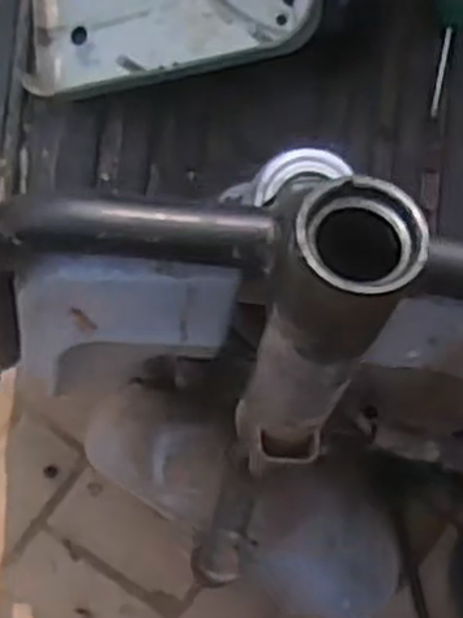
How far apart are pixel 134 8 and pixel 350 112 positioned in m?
0.20

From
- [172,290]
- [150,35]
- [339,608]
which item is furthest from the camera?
[339,608]

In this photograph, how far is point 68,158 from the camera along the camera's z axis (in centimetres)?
75.3

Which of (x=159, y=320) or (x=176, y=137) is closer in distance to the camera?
(x=159, y=320)

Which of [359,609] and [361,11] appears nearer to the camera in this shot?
[361,11]

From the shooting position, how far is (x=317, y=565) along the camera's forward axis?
868 mm

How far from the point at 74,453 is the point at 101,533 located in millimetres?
102

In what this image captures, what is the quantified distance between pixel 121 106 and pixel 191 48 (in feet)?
0.26

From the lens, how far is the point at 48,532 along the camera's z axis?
1.06 metres

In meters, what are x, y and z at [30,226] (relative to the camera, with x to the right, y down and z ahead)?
(-0.105, -0.043, 0.474)

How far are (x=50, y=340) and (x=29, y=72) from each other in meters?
0.29

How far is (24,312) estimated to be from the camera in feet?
1.85

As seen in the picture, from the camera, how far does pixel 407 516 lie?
1082 mm

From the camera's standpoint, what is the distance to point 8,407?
104.9 cm

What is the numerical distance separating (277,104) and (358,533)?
0.41 m

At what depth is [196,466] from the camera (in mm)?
860

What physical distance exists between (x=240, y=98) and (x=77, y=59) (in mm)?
138

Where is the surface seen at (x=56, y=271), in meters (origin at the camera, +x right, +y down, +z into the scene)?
(-0.098, -0.021, 0.510)

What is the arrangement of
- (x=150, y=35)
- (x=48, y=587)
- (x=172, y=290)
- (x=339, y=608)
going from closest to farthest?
1. (x=172, y=290)
2. (x=150, y=35)
3. (x=339, y=608)
4. (x=48, y=587)

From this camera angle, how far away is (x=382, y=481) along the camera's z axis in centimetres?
108.9

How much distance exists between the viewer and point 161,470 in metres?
0.89

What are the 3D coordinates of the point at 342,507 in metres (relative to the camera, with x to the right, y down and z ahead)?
(0.106, 0.190, 0.852)

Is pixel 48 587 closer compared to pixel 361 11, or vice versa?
pixel 361 11
